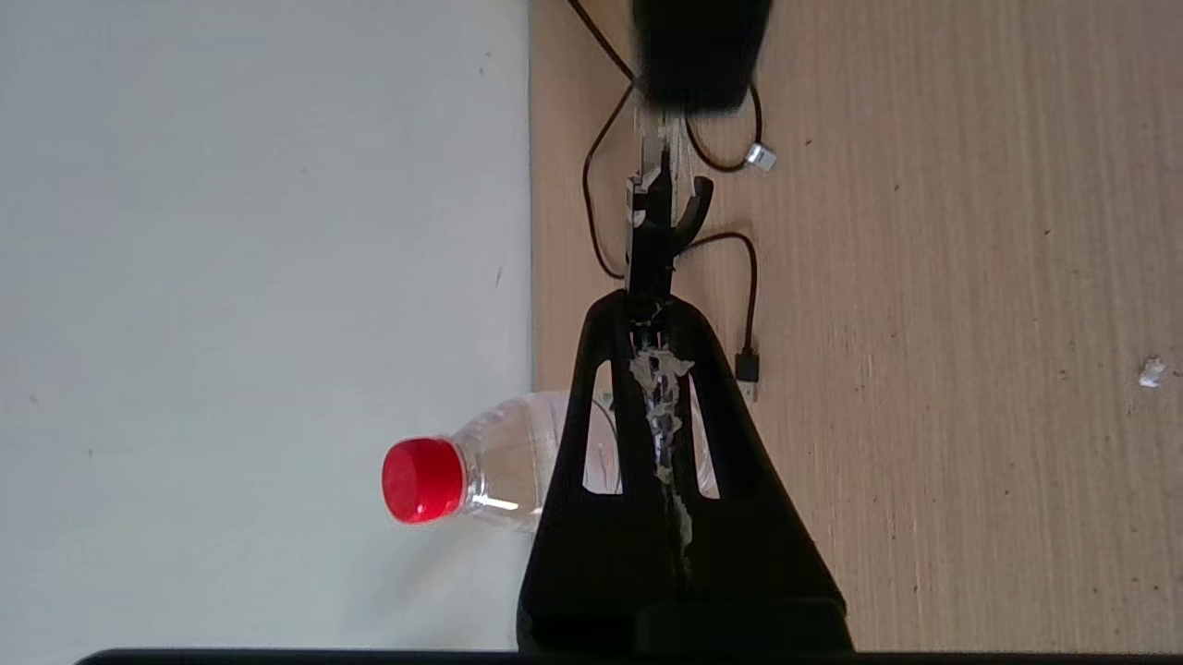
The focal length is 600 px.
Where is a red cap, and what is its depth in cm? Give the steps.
Pixel: (420, 467)
Opposite edges: (419, 438), (427, 520)
Span in pixels = sqrt((427 - 419)^2 + (520 - 438)^2) = 82 px
Actual span: about 3.3 cm
Depth = focal length * actual span / span in pixels = 600 * 3.3 / 82 = 24.1 cm
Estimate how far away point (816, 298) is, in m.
0.357
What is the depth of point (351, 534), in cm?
41.6
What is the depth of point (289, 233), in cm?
40.8
